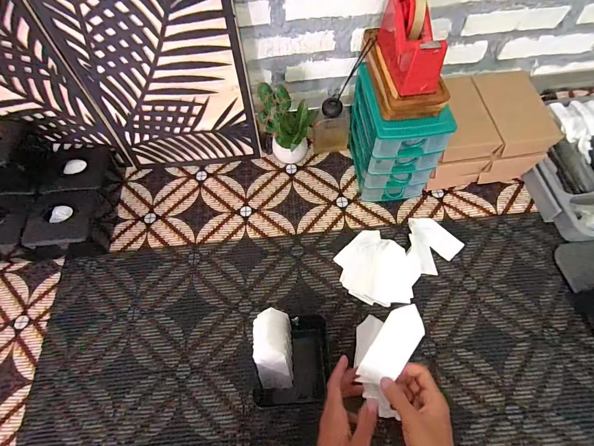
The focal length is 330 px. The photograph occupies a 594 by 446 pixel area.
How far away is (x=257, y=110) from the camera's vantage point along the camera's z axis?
73.7 cm

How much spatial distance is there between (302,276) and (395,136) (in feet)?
1.022

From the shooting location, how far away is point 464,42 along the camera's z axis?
67.8 centimetres

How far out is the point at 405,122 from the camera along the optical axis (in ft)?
1.806

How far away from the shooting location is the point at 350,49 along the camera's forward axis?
2.160 ft

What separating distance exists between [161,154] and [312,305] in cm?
49.4

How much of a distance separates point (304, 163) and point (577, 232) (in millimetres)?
569

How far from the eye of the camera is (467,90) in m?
0.686

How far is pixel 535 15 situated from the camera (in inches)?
25.21

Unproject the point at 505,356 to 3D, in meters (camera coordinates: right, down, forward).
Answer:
(0.355, 0.227, 0.563)

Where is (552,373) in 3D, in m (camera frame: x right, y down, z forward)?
(0.425, 0.251, 0.550)

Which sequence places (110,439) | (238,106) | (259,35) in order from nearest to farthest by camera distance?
(110,439)
(259,35)
(238,106)

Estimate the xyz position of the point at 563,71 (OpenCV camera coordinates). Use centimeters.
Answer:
(61.7, -35.2, 76.4)

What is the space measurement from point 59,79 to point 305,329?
0.652 m

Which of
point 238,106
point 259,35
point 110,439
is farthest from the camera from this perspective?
point 238,106

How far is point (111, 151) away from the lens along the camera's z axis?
767mm

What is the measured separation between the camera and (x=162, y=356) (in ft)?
1.960

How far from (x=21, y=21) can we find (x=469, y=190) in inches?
34.60

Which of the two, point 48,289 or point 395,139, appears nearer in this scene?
point 395,139

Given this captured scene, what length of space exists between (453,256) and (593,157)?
1.316 feet

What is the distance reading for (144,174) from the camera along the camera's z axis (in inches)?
32.22

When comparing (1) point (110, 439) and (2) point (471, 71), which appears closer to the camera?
(1) point (110, 439)

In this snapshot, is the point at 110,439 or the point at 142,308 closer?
the point at 110,439
